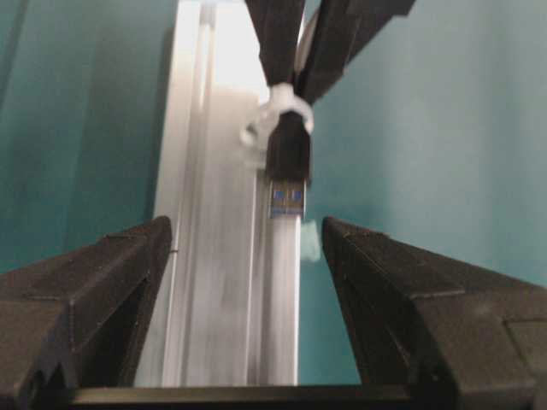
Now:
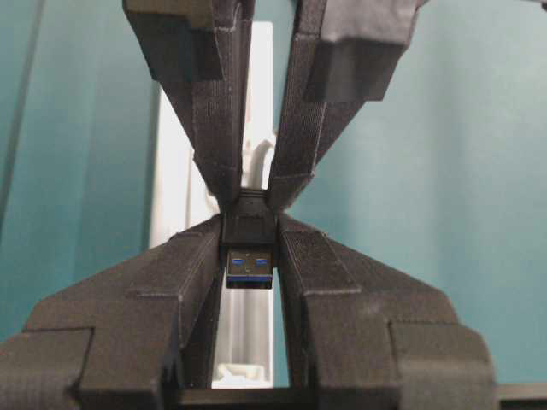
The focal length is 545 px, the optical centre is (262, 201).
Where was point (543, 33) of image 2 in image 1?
out of view
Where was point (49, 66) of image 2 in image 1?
[35, 16]
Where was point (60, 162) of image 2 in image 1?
[44, 128]
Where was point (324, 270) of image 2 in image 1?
on the gripper
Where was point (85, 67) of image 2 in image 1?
[78, 19]
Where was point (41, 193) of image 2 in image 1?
[20, 164]
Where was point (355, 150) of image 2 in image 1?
[393, 125]
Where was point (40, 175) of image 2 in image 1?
[20, 143]
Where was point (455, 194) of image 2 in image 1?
[510, 179]
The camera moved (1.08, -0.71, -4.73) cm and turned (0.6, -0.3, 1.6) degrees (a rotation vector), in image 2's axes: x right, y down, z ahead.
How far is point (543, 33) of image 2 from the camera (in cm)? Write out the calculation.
In image 1: out of view, so can't triangulate
Estimated depth ~ 33.9 cm
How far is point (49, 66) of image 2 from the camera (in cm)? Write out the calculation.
In image 1: (35, 16)
Lens distortion: small
Corrected for the turn = (35, 16) rotated by (-0.6, 0.3, -1.6) degrees = (34, 29)
Disparity in y = 29 - 66 = -37 px
Pixels from centre = 29 - 201 = -172 px
Depth = (focal length * move down - pixels from centre * move ahead) / disparity = (545 * (-0.71) - (-172) * (-4.73)) / (-37) = (-386.95 - 813.56) / (-37) = -1200.51 / (-37) = 32.4 cm
